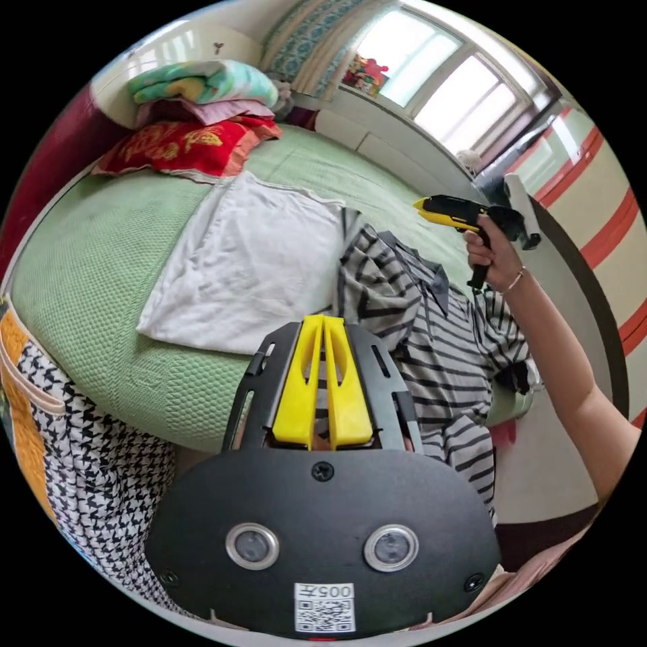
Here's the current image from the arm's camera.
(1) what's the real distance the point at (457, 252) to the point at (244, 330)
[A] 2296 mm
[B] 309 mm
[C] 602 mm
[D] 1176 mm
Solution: D
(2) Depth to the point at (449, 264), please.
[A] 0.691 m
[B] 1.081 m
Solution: A
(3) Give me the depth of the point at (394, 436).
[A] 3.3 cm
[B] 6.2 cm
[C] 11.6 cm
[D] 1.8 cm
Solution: B
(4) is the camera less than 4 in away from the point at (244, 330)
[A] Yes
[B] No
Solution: B
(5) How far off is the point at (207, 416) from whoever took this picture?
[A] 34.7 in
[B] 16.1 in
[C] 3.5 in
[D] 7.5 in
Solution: D
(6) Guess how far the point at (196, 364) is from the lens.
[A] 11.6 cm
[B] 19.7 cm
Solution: B
